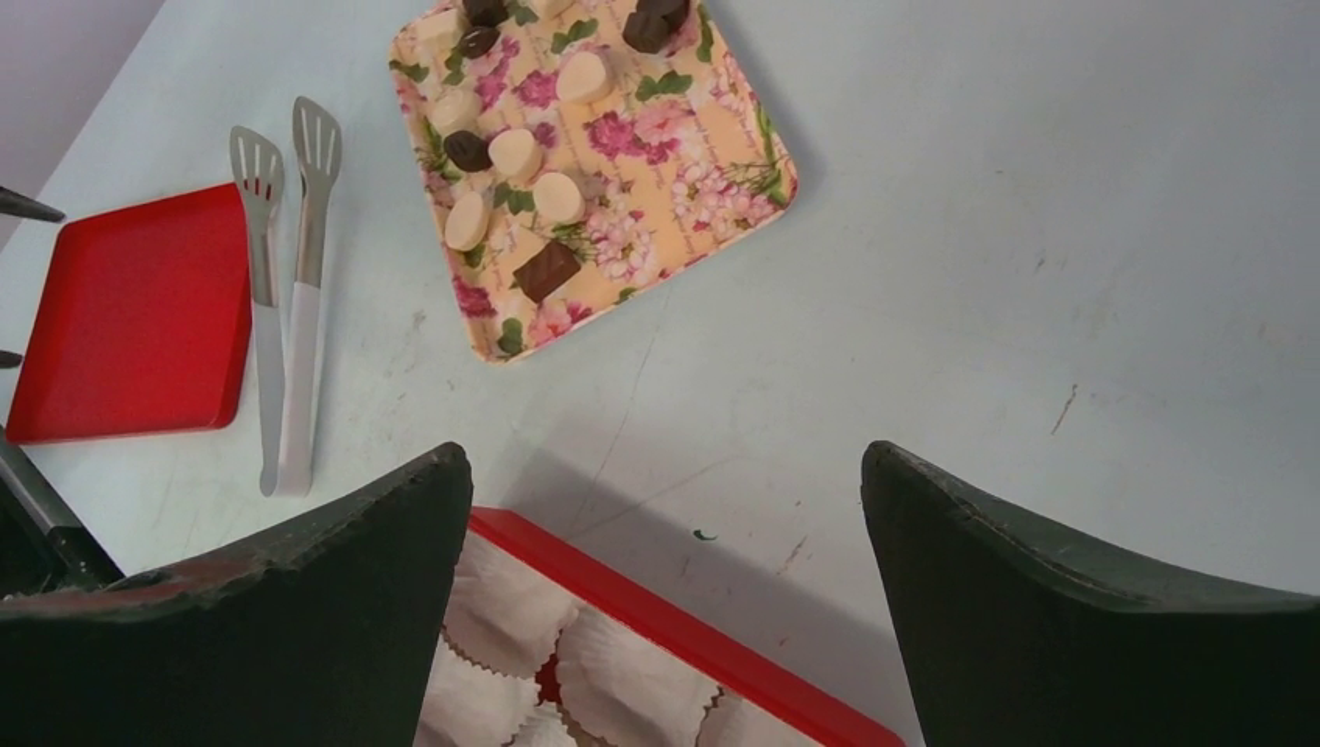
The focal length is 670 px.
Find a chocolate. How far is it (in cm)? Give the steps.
Position in the image: (547, 271)
Edge pixels: (523, 290), (571, 250)
Size in pixels = √((571 - 523)² + (290 - 250)²) = 62 px
Real size ≈ 3.7 cm
Depth = focal length · real size / size in pixels = 670 · 3.7 / 62 = 40.0 cm
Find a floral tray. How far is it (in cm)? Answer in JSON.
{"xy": [671, 148], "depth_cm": 40.4}
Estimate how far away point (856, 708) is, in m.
0.299
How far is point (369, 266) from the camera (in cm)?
47.0
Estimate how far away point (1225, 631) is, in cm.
5.1
